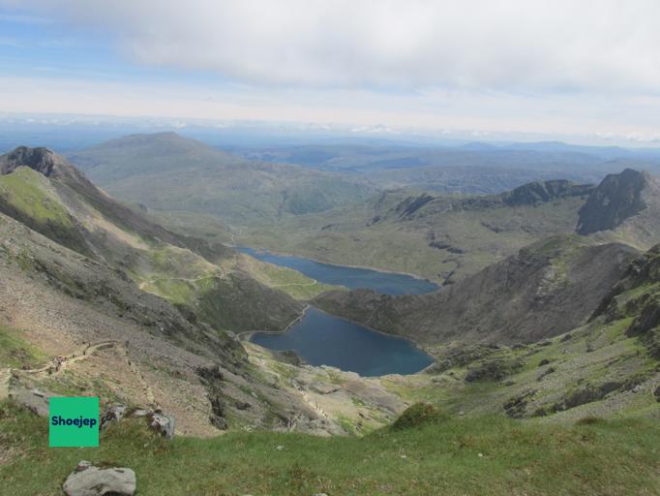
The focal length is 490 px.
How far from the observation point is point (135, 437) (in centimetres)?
3266

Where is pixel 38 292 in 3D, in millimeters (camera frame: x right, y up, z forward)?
(-44767, -6756, 75062)

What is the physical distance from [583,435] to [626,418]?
1066 cm

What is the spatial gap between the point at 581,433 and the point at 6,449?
3981 cm

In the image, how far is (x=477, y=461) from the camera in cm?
3375

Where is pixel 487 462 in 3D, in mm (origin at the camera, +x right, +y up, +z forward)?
(10788, -14705, 33562)

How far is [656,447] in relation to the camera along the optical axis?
36906 mm

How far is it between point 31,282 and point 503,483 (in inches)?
2998

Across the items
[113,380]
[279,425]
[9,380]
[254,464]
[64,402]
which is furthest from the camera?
[279,425]

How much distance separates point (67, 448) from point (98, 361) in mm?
29384

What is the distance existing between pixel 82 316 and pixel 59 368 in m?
25.1

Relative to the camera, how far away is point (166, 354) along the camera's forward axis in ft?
254

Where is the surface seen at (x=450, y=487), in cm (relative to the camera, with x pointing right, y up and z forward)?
(746, -1483, 3030)

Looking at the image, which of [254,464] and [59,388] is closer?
[254,464]

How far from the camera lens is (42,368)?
48875mm

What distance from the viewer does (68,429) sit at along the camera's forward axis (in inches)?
1145

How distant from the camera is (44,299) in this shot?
73.2 meters

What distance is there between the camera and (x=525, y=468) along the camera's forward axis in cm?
3300

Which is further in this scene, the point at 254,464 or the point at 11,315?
the point at 11,315

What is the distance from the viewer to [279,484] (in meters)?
29.5

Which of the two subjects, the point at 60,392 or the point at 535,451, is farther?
the point at 60,392

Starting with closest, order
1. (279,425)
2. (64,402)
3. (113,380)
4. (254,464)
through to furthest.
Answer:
(64,402)
(254,464)
(113,380)
(279,425)

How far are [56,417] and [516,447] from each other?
3066 cm
